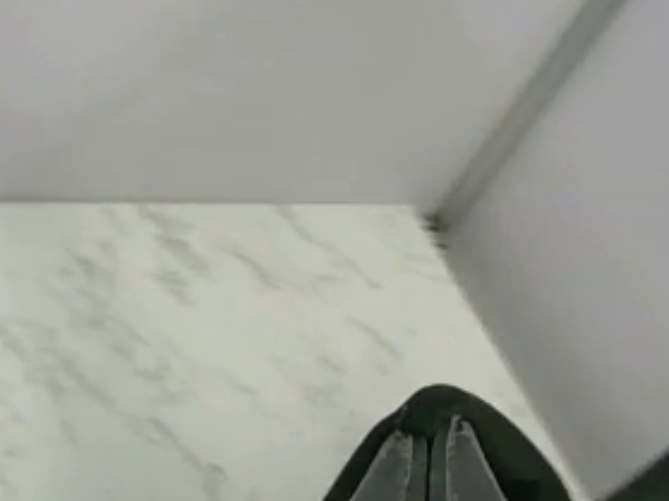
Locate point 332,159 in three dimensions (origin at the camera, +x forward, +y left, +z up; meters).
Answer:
(1.086, 0.000, 0.102)

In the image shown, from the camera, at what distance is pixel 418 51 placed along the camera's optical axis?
1005mm

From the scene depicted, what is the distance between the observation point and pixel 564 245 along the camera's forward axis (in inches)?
43.45

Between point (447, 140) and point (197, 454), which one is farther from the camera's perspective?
point (447, 140)

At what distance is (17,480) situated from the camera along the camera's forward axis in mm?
740

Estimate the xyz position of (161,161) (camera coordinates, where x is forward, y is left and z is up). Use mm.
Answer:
(978, 170, 87)

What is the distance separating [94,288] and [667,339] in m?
0.592

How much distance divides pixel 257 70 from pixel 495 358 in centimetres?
42.3

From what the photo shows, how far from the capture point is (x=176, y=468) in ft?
2.639

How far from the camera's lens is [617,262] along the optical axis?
104.3 cm

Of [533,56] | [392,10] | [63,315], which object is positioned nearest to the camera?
[63,315]

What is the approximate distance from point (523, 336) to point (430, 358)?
0.179m

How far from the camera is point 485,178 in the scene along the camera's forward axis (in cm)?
119.9

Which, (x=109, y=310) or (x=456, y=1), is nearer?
(x=109, y=310)

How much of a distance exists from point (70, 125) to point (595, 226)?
57.1 cm

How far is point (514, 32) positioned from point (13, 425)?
2.145 feet

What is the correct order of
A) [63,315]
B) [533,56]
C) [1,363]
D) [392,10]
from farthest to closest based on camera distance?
[533,56], [392,10], [63,315], [1,363]

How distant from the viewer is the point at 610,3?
3.368ft

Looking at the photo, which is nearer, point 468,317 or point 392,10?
point 392,10

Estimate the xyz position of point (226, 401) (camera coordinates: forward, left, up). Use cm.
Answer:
(87.6, 9.8, -14.0)

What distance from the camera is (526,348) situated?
3.789ft

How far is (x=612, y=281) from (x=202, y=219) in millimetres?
460

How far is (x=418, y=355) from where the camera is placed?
3.376ft
